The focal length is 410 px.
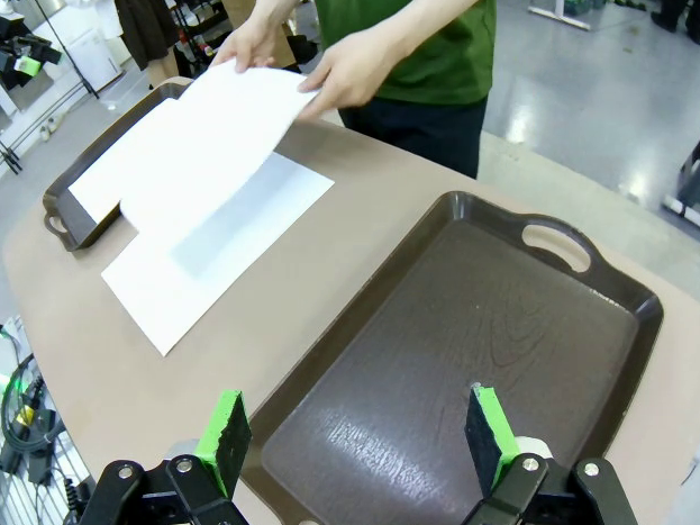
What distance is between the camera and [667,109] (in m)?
1.801

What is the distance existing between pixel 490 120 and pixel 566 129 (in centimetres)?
40.6

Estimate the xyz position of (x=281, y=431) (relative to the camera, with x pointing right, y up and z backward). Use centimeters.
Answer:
(-6.7, -16.4, -36.9)

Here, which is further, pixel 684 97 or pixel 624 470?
pixel 684 97

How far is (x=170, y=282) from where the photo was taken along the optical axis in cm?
50.7

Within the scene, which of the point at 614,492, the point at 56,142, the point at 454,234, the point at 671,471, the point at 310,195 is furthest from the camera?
the point at 56,142

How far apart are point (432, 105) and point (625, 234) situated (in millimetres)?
1271

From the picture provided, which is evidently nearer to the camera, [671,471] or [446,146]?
[671,471]

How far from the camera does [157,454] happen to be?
379 millimetres

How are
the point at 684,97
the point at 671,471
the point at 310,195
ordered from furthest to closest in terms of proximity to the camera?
the point at 684,97 > the point at 310,195 > the point at 671,471

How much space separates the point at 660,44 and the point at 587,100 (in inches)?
58.53

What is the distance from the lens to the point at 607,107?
1.857m

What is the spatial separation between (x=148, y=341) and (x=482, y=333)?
15.53 inches

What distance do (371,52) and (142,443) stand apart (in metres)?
0.518

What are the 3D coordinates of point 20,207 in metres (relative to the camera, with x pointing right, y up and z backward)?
(-2.783, 0.494, -2.595)

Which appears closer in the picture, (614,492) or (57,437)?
(614,492)

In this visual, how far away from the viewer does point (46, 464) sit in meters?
0.519

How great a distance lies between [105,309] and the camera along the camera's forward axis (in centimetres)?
50.7

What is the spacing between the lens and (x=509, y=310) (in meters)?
0.392

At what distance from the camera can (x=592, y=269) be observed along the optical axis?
0.383 meters

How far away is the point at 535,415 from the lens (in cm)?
32.9

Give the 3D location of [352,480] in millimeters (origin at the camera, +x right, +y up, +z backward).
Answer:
(2, -197, -331)

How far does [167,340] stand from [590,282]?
49.4cm
